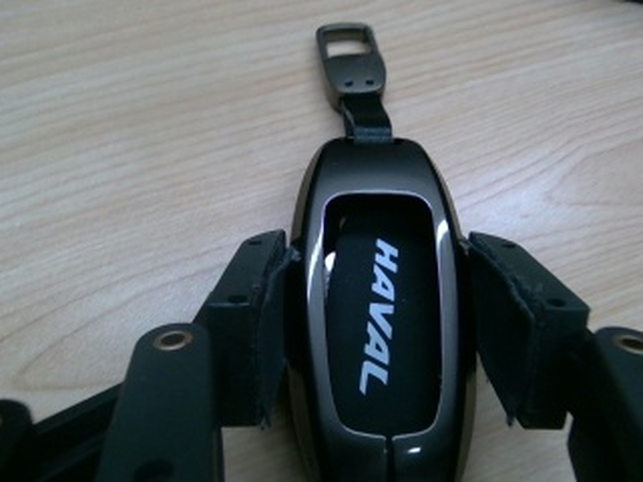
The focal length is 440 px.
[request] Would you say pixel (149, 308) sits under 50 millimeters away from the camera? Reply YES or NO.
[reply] NO.
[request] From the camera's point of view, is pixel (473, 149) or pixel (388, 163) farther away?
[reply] pixel (473, 149)
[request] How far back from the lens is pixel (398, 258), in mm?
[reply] 90
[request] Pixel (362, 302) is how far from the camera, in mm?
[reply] 86
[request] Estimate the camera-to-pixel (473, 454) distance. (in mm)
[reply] 99
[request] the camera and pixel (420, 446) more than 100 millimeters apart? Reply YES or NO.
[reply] NO.
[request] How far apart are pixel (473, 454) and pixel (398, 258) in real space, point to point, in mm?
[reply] 50
